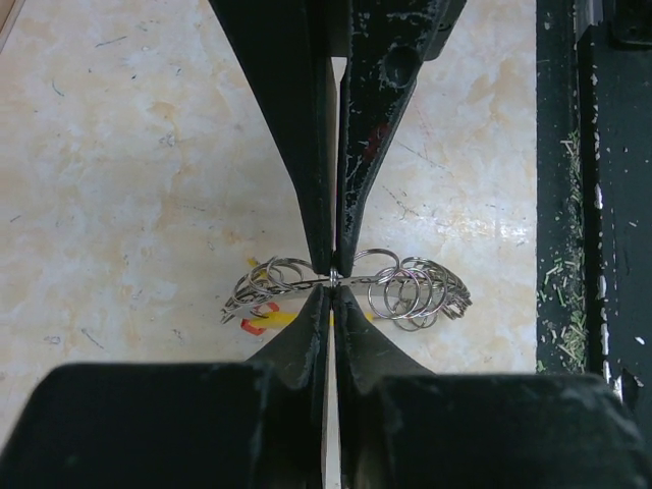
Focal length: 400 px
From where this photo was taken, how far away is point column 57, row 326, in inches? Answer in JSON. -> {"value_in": 10.1}
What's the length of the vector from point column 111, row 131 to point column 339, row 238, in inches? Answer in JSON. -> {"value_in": 9.6}
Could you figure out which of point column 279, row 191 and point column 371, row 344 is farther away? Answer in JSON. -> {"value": "point column 279, row 191"}
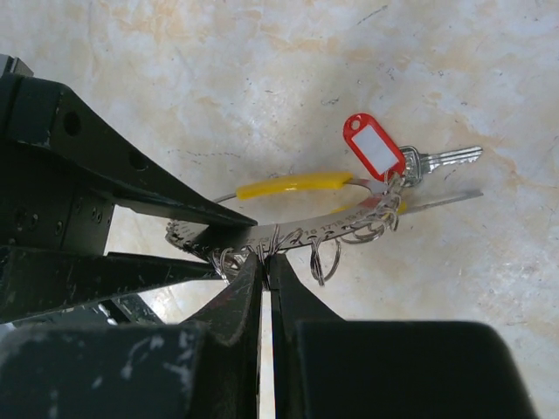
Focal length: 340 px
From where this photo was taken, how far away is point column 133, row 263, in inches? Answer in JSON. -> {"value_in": 5.5}
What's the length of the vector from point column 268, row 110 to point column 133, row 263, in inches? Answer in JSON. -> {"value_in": 5.8}
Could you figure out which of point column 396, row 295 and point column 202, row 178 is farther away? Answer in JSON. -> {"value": "point column 202, row 178"}
